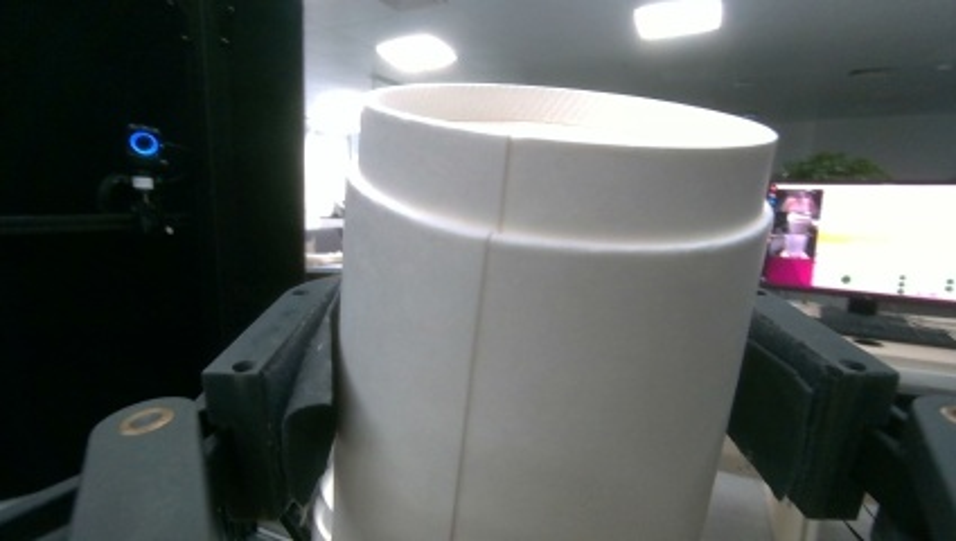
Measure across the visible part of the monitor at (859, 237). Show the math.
Actual span ≈ 40.7 cm
Opposite edges: (858, 309), (860, 183)
Span in the image = √((860 - 858)² + (309 - 183)²) = 126 px
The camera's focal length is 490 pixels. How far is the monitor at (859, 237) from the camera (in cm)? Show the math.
Distance = focal length · actual span / span in the image = 490 · 40.7 / 126 = 158.3 cm
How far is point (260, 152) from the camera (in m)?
1.46
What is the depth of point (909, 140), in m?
5.19
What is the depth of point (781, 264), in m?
1.62
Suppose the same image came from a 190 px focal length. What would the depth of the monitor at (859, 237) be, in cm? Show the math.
Distance = focal length · actual span / span in the image = 190 · 40.7 / 126 = 61.4 cm
